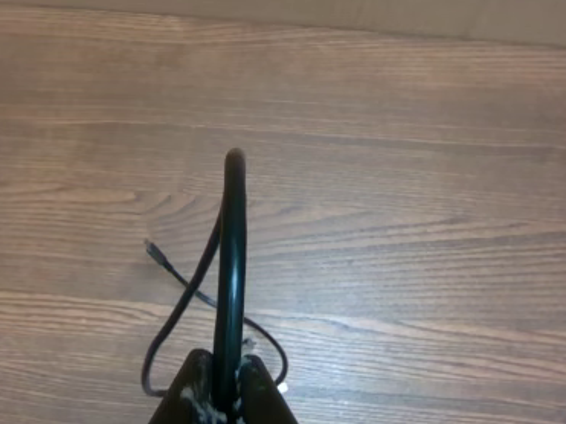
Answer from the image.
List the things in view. Wooden surface, black cable, dark gripper
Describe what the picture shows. A dark gripper and a black cable with a connector on its end are seen over a brown wood-grain surface.
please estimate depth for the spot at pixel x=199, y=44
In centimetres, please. about 62.9 cm
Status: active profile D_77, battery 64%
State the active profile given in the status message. The active profile is D_77.
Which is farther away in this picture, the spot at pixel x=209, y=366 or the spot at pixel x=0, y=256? the spot at pixel x=0, y=256
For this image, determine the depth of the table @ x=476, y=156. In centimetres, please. about 61.8 cm
